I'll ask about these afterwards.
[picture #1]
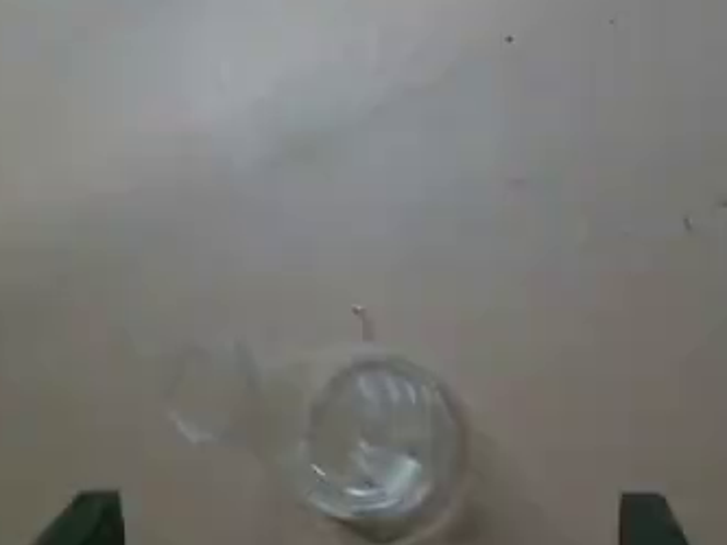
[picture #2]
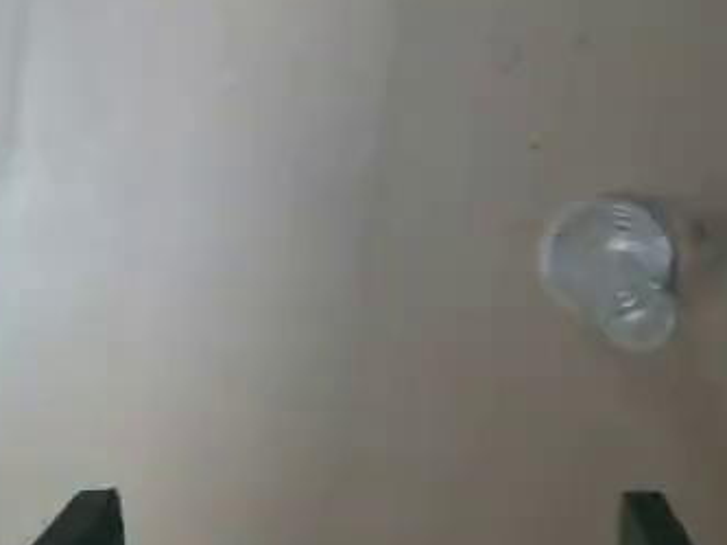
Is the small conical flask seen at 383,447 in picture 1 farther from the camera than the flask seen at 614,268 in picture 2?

No

